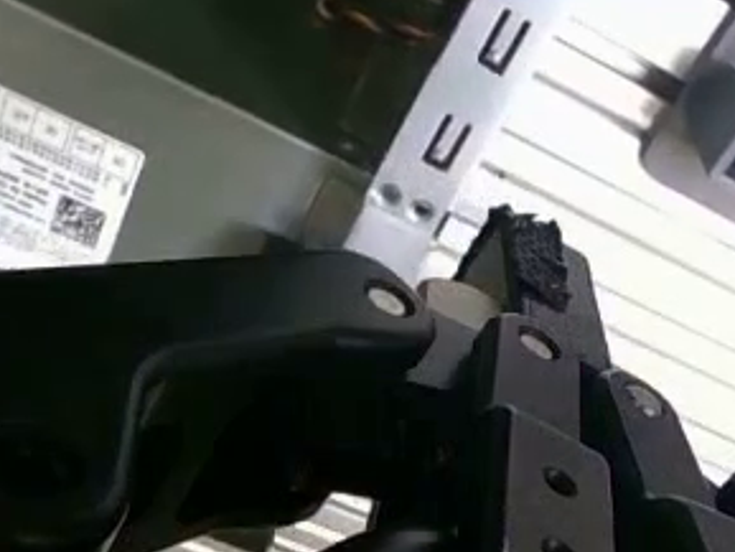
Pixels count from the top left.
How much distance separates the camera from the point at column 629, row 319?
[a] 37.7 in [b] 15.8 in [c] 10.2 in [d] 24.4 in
[b] 15.8 in
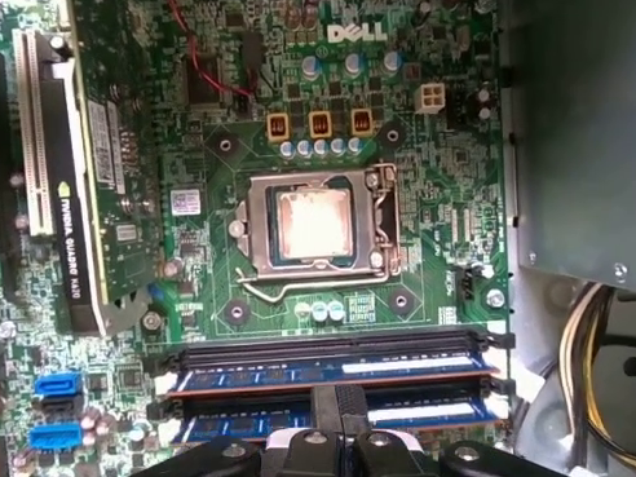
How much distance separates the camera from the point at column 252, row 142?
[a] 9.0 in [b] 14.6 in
[a] 9.0 in
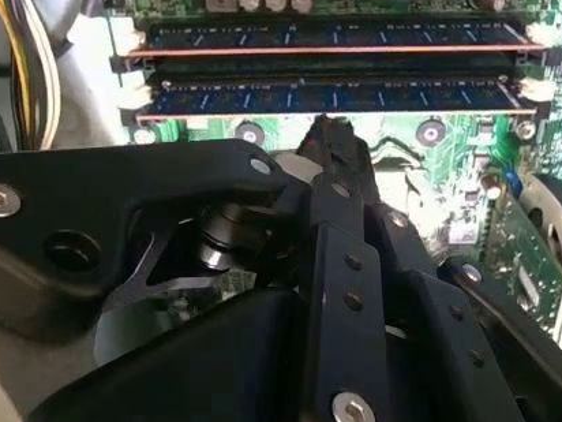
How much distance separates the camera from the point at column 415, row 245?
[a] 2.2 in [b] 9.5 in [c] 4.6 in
[c] 4.6 in
